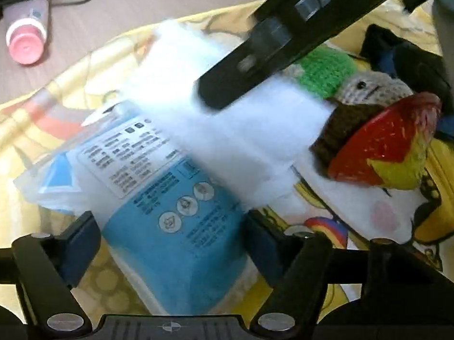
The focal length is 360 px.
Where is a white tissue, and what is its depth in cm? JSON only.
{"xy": [248, 145], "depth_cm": 15.0}
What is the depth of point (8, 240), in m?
0.177
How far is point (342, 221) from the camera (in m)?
0.187
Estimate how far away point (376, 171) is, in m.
0.168
